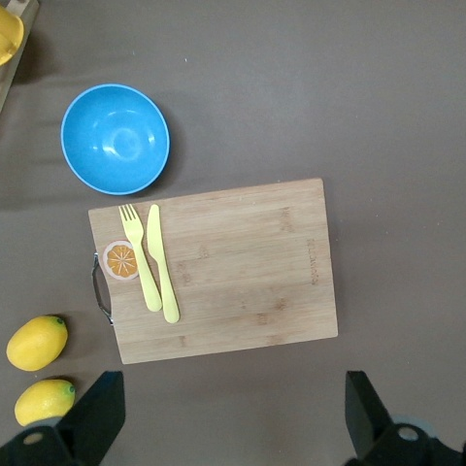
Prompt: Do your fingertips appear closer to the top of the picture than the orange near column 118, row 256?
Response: No

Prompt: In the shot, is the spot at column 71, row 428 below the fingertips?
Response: Yes

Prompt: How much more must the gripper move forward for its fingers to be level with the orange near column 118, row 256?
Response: Around 37 cm

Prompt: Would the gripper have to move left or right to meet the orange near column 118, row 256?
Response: Left

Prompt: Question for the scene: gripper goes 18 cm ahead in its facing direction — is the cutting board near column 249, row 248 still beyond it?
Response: Yes

